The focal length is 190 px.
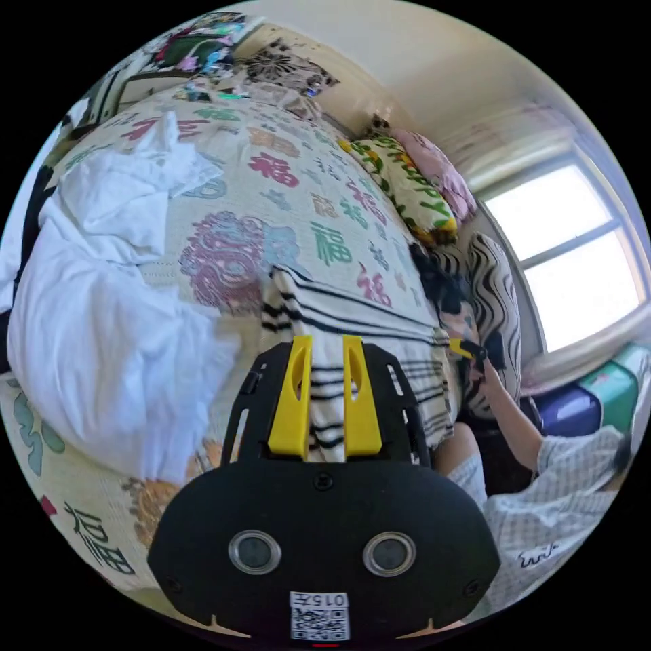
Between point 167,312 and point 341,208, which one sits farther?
point 341,208

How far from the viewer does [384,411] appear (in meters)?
0.073

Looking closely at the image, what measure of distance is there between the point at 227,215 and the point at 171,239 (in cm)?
9.5

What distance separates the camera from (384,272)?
1.557 ft

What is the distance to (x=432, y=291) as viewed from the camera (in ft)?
2.357

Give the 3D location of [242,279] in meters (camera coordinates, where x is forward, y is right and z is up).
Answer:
(0.221, -0.110, 0.069)

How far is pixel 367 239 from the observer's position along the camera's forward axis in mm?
471

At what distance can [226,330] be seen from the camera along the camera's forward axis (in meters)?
0.191

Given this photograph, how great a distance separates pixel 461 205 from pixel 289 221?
1.312 metres

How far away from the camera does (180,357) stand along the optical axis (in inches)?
5.38

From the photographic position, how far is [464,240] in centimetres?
104.0

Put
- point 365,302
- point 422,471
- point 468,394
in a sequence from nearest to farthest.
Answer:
point 422,471, point 365,302, point 468,394

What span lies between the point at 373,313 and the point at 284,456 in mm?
347

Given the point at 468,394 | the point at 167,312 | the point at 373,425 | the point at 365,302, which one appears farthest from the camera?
the point at 468,394

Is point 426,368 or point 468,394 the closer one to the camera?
point 426,368

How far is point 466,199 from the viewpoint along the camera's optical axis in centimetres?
90.9

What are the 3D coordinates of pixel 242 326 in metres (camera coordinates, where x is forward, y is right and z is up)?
(0.205, -0.100, 0.008)

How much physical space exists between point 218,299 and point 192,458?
172 mm

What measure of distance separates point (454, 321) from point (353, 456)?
0.830m

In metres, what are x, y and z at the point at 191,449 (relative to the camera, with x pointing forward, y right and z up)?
(0.126, -0.126, -0.106)

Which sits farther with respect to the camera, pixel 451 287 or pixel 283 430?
pixel 451 287

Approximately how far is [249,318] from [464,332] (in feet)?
2.648

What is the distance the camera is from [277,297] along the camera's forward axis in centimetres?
23.2
